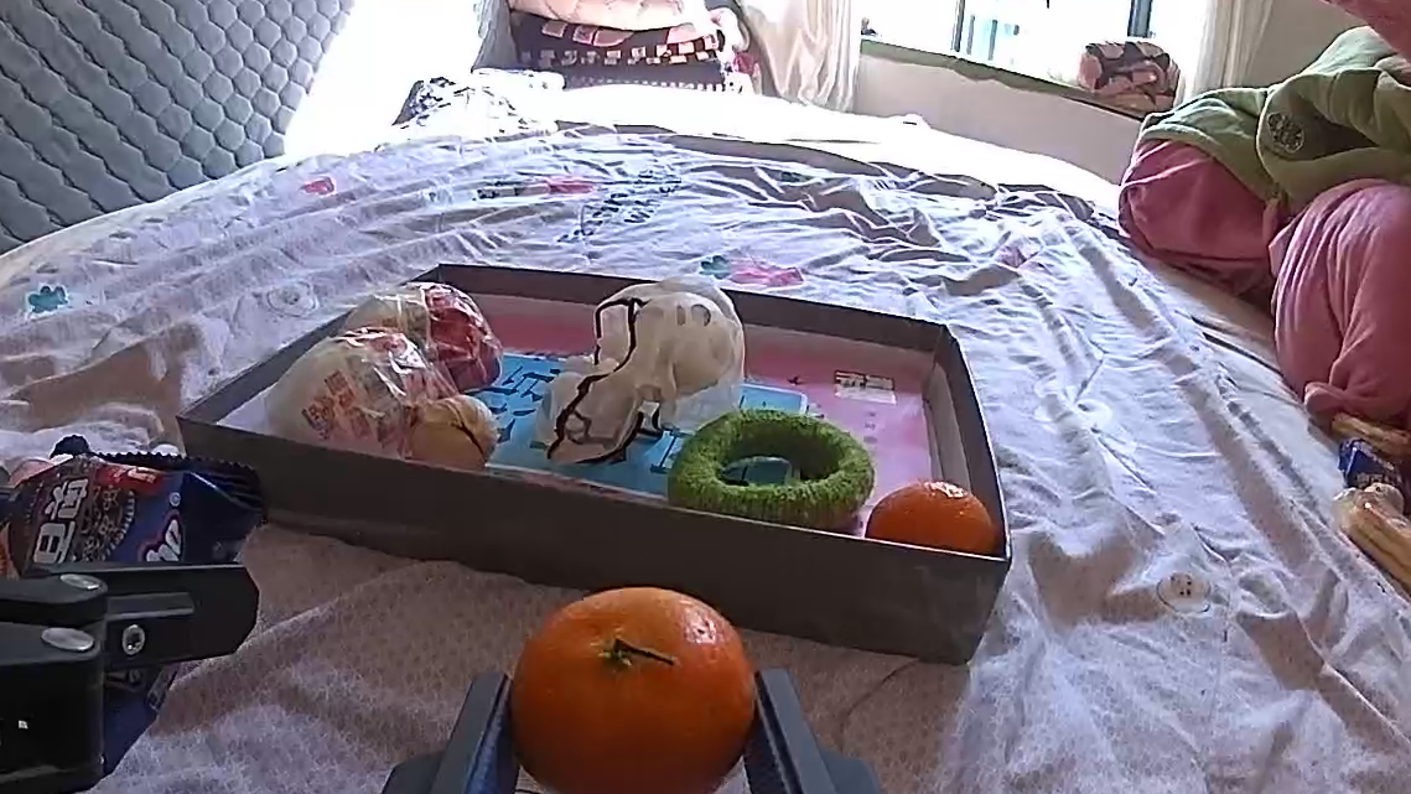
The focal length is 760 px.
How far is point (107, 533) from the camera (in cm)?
12.0
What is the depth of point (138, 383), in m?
0.358
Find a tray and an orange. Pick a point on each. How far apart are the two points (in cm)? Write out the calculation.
Tray: at (893, 382), depth ≈ 37.9 cm
Orange: at (632, 689), depth ≈ 10.2 cm
Difference across the image ≈ 16.0 cm
Depth difference = 37.9 − 10.2 = 27.7 cm
Total distance = √(difference across the image² + depth difference²) = √(16.0² + 27.7²) = 32.0 cm
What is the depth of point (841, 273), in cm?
55.6
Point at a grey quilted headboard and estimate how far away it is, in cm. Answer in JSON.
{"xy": [102, 17], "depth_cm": 61.2}
